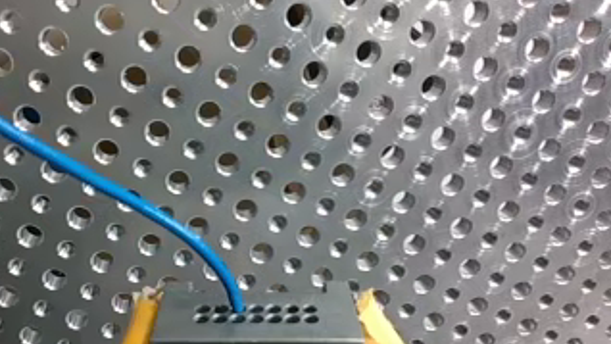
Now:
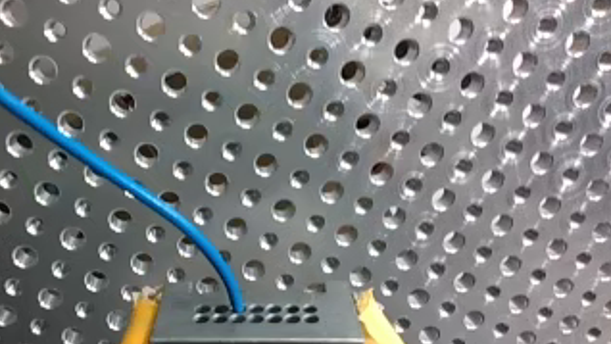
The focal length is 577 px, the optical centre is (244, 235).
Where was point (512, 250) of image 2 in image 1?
[516, 237]
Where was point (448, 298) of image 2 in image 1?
[452, 284]
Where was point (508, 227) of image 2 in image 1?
[513, 214]
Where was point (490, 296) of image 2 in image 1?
[494, 283]
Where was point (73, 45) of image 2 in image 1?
out of view
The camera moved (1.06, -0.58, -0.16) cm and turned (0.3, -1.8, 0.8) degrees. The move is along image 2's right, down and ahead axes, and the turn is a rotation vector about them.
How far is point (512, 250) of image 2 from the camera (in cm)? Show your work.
Match in image 1: (516, 237)
Lens distortion: small
Without the rotation = (516, 237) rotated by (-0.3, 1.8, -0.8) degrees = (539, 236)
Disparity in x = 539 - 512 = 27 px
Pixels from centre = 539 - 244 = 295 px
Depth = (focal length * move right - pixels from centre * move ahead) / disparity = (577 * 1.06 - 295 * (-0.16)) / 27 = (611.62 - (-47.2)) / 27 = 658.82 / 27 = 24.4 cm
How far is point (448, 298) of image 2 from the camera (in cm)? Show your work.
Match in image 1: (452, 284)
Lens distortion: small
Without the rotation = (452, 284) rotated by (-0.3, 1.8, -0.8) degrees = (474, 285)
Disparity in x = 474 - 448 = 26 px
Pixels from centre = 474 - 244 = 230 px
Depth = (focal length * move right - pixels from centre * move ahead) / disparity = (577 * 1.06 - 230 * (-0.16)) / 26 = (611.62 - (-36.8)) / 26 = 648.42 / 26 = 24.9 cm
